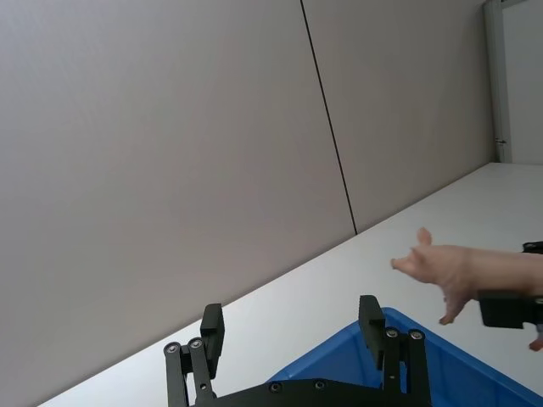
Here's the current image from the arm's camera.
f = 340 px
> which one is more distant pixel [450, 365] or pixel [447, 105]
The more distant is pixel [447, 105].
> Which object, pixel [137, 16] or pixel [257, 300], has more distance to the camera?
Pixel [257, 300] is the more distant one.
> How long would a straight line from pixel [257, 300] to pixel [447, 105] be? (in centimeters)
56.5cm
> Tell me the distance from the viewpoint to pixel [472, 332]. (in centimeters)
Roughly 36.6cm from the viewpoint.
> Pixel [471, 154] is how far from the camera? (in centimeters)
The depth is 77.2cm.
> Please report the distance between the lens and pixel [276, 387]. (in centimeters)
Maybe 12.1cm.
